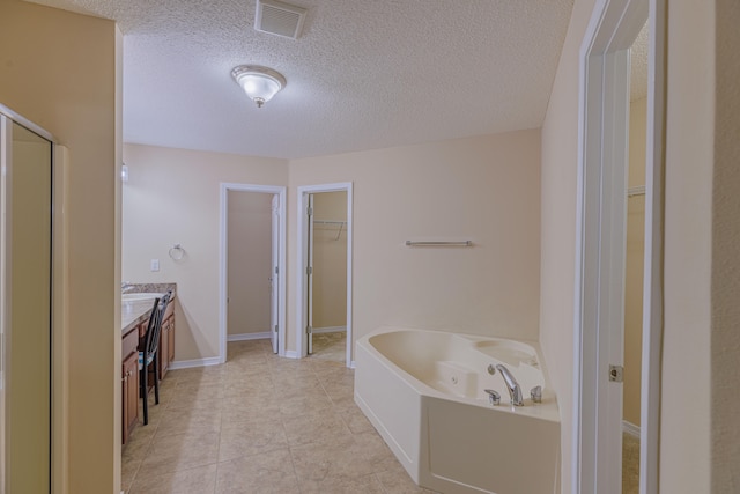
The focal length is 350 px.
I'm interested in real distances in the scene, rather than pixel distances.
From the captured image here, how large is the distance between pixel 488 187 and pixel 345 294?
3.01 meters

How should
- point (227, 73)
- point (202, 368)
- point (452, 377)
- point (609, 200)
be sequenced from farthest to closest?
point (202, 368)
point (452, 377)
point (227, 73)
point (609, 200)

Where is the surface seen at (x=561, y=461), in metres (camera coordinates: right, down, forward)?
(0.93, 1.04, 1.70)

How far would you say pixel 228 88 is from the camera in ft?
7.55

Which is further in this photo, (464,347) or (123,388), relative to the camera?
(464,347)

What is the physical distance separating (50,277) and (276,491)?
1.56m

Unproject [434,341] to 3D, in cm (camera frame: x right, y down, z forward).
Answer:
(60, 89, 328)

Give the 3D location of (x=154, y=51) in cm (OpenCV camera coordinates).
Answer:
(-114, -103, 185)

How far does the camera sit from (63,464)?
5.00 feet

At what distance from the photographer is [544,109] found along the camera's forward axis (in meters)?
2.58

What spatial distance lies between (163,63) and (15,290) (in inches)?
54.2

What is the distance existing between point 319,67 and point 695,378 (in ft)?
6.84

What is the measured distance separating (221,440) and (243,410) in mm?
436

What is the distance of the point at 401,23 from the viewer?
161cm

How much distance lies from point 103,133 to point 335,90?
52.6 inches

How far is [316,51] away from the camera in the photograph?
1847 millimetres

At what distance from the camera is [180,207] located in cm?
381

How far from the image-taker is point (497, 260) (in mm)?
3152

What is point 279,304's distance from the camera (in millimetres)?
4234

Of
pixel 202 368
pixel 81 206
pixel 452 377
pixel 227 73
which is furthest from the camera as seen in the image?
pixel 202 368

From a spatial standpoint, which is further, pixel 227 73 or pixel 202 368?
pixel 202 368

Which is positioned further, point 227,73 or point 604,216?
point 227,73

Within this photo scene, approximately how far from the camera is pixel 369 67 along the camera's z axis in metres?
2.02
